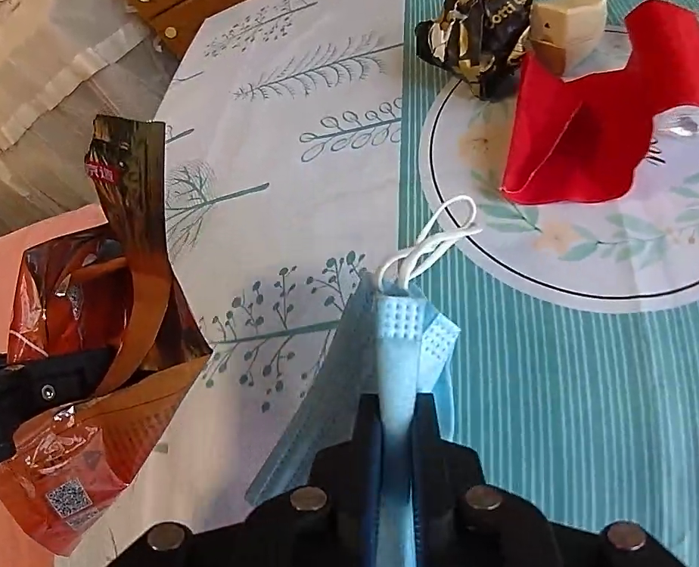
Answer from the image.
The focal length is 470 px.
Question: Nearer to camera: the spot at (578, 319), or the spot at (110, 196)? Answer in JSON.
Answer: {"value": "spot at (110, 196)"}

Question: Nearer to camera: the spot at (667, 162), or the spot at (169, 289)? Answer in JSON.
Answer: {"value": "spot at (169, 289)"}

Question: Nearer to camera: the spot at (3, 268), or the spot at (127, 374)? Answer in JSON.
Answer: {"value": "spot at (127, 374)"}

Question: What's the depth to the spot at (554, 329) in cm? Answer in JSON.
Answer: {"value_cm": 18.2}

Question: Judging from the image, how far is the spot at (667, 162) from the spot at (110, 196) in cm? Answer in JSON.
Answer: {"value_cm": 24.4}

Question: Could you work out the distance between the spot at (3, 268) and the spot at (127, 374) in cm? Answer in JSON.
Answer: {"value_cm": 86.5}

